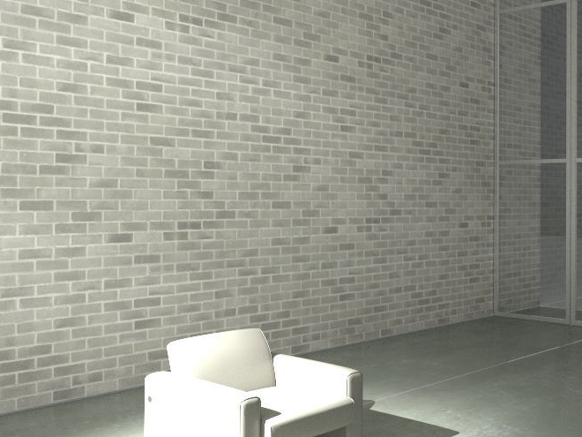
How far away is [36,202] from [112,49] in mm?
1337

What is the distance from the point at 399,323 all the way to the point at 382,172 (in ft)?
5.62

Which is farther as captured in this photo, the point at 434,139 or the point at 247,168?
the point at 434,139

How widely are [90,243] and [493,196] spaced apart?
5836 millimetres

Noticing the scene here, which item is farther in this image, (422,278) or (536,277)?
(536,277)

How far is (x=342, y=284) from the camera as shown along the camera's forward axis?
8.10m

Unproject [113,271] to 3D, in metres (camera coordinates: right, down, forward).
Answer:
(-1.38, 0.41, 6.23)

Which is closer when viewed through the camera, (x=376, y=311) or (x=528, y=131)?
(x=376, y=311)

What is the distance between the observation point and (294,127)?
7574mm

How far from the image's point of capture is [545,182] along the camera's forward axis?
9.61m

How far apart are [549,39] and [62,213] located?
6485 mm

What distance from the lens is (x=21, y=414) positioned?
5.67 m

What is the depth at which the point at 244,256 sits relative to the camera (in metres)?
7.17

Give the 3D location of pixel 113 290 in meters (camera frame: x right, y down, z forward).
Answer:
(-1.38, 0.56, 6.24)

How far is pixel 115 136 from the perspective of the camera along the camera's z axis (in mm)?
6216

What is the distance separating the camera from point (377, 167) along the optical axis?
8460 millimetres

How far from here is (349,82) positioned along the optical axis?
8112 mm

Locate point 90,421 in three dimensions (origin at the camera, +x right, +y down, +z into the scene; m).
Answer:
(-1.36, 1.38, 5.48)

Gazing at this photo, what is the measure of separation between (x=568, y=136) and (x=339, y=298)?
365cm

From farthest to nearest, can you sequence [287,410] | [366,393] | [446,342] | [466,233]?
[466,233], [446,342], [366,393], [287,410]

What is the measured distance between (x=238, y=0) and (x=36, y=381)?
3.63 metres

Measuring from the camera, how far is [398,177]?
872 cm

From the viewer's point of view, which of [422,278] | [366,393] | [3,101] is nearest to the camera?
[3,101]
